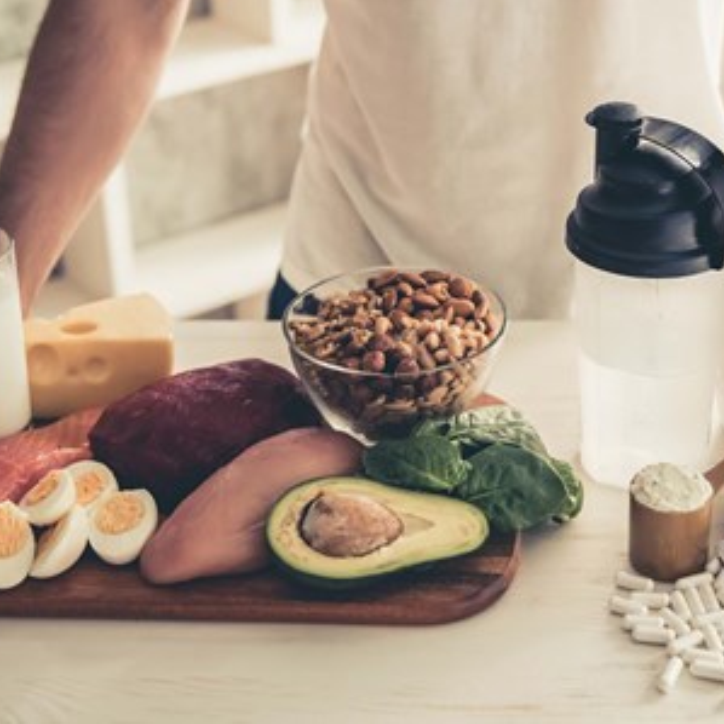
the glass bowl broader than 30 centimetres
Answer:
no
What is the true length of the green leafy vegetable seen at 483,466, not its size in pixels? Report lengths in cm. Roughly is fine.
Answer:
It comes to about 12 centimetres.
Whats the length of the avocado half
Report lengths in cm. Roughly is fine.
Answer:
Maybe 11 centimetres.
